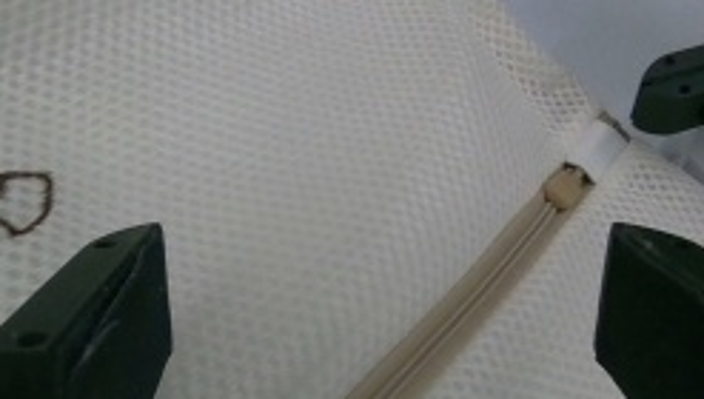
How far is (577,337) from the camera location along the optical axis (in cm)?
19.0

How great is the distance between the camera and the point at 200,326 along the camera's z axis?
0.479 feet

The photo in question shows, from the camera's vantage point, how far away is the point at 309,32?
0.21 metres

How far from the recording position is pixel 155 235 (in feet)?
0.31

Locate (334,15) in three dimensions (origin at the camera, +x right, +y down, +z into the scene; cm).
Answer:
(-0.6, -6.4, 21.9)

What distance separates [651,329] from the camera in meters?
0.09

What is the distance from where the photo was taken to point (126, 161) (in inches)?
6.28

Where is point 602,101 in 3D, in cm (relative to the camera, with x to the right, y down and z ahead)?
(10.3, -4.0, 26.0)

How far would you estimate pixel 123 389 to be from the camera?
3.11 inches

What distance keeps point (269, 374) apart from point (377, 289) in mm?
42

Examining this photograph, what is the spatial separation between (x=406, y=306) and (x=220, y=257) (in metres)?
0.05

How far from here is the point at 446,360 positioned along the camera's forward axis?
16.9cm

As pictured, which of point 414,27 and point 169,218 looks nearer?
point 169,218

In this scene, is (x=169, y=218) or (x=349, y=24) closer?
(x=169, y=218)

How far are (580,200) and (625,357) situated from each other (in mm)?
135

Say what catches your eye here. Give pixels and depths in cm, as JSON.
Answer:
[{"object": "zipper", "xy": [434, 337], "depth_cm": 17.2}]

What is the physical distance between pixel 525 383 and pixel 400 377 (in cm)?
3.9
